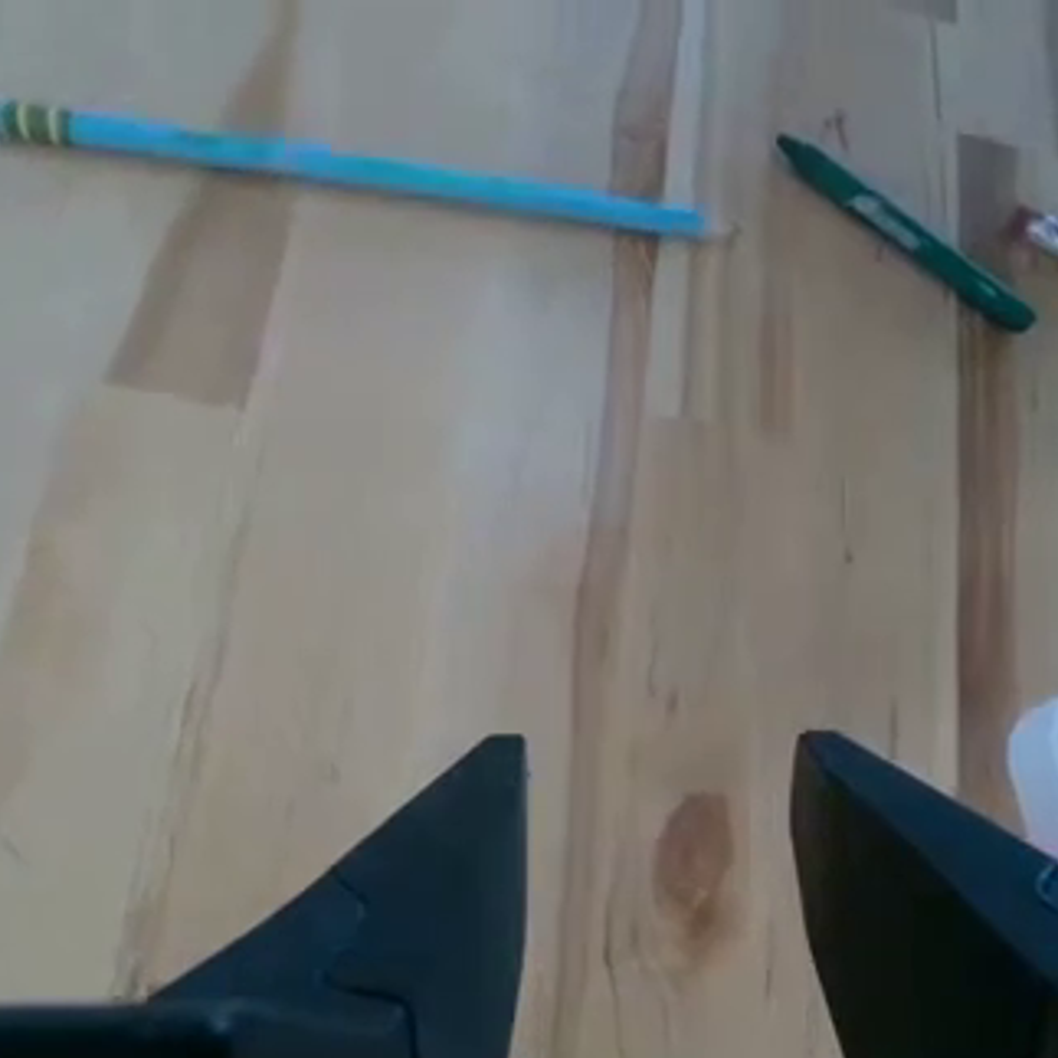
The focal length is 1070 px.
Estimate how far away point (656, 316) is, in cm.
27.5
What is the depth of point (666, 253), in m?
0.281
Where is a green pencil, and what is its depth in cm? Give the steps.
Location: (820, 168)
Endpoints: (777, 139), (1029, 327)
Size in the image = √((1029 − 777)² + (327 − 139)²) = 314 px
Physical size ≈ 8.8 cm
Depth = focal length × physical size / size in the image = 1070 × 8.8 / 314 = 30.0 cm
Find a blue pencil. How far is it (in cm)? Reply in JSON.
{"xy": [40, 126], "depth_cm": 25.0}
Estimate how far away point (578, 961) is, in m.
0.228
